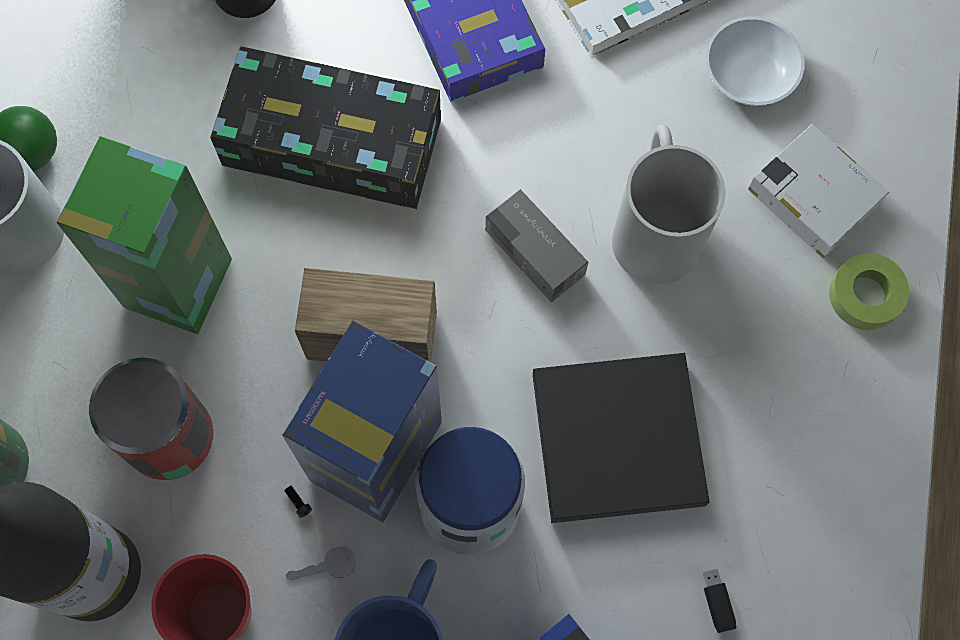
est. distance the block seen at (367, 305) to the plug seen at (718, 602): 36.1 cm
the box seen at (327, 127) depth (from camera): 111.2 cm
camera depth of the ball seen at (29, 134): 111.6 cm
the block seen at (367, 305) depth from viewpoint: 104.1 cm
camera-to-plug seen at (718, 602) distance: 104.5 cm
